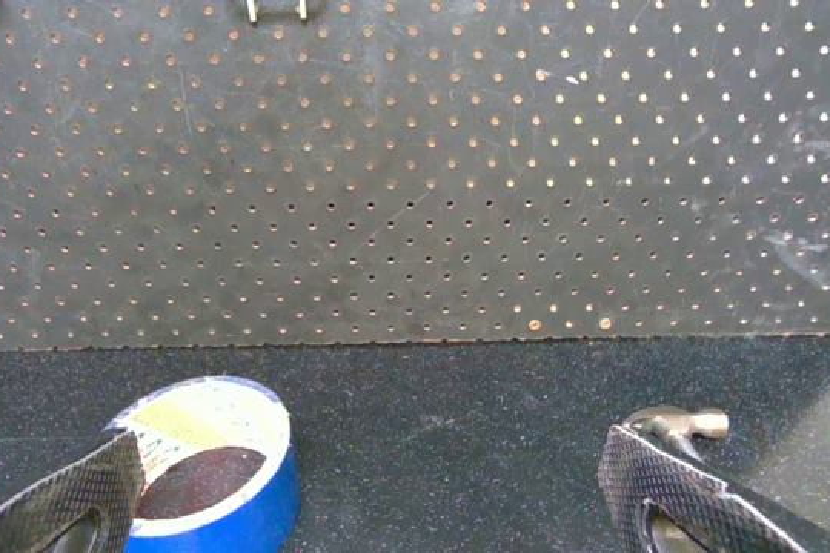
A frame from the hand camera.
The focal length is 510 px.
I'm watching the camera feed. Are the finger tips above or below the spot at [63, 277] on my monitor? below
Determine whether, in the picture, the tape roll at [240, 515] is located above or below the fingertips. below
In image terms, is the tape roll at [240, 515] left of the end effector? yes
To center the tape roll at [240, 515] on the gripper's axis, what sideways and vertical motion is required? left by 5.5 cm / down by 10.9 cm
